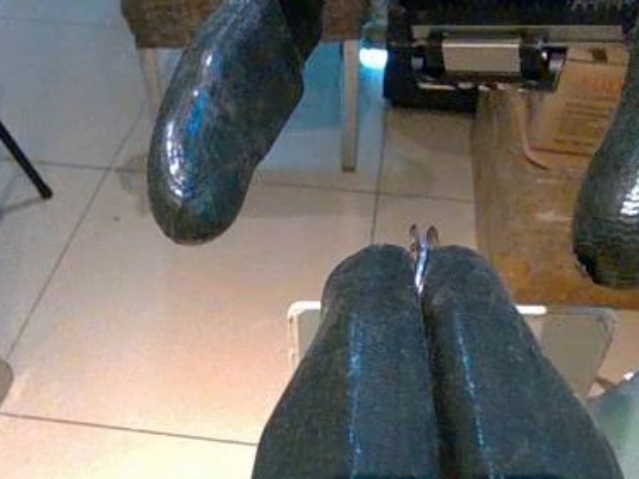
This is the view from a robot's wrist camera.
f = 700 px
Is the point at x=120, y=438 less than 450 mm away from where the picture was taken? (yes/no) No
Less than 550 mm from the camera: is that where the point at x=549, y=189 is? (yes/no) No
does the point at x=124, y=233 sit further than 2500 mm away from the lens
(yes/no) No
